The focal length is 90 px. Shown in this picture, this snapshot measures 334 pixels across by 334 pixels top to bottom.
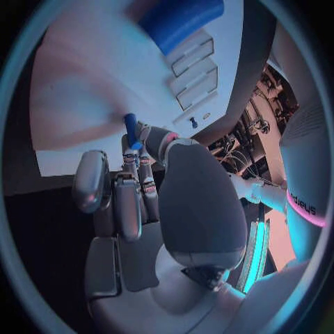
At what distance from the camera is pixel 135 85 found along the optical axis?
0.306ft

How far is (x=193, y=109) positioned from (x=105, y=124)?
0.167 metres

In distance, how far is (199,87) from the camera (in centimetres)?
11.5

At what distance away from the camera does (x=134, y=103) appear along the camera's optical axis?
0.114 meters

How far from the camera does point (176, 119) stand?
0.196 m

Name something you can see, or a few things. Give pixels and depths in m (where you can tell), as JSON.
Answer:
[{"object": "board", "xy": [76, 84]}, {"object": "peg", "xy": [130, 128], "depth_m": 0.116}]

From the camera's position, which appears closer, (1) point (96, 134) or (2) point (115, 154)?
(1) point (96, 134)

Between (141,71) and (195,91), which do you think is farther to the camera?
(195,91)

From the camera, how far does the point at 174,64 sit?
0.080 meters

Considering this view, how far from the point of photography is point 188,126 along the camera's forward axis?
9.58 inches

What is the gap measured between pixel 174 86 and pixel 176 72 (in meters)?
0.017

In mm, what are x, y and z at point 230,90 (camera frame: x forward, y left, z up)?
(166, -160, 148)

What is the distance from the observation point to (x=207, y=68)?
0.088 m

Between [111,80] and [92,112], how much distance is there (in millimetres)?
40

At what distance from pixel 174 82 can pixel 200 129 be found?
235 millimetres

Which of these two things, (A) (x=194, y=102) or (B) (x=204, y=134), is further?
(B) (x=204, y=134)

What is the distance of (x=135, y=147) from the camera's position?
0.117m

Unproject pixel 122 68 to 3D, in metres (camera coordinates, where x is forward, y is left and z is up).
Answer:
(0.069, 0.043, 0.080)
